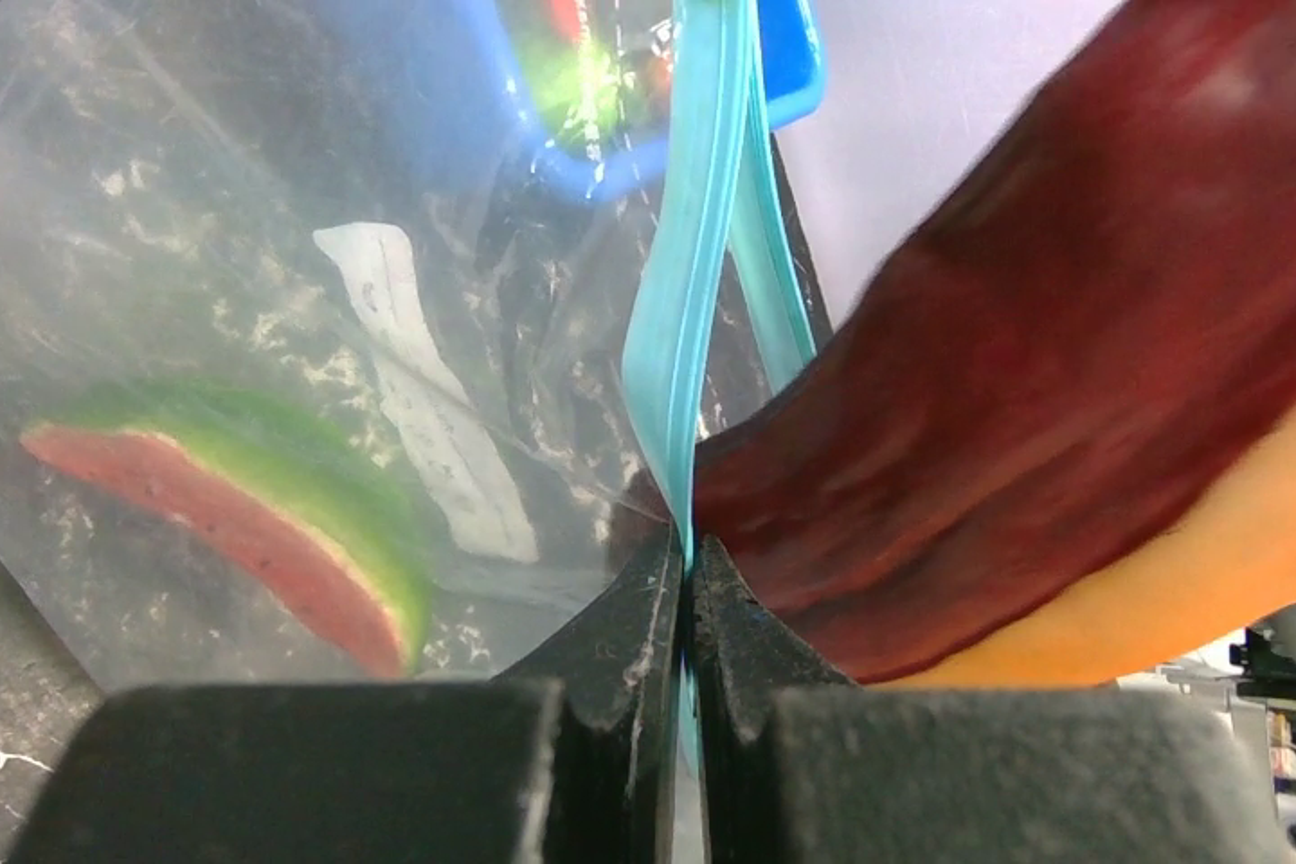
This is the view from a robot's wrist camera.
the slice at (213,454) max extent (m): 0.165
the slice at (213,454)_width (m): 0.072
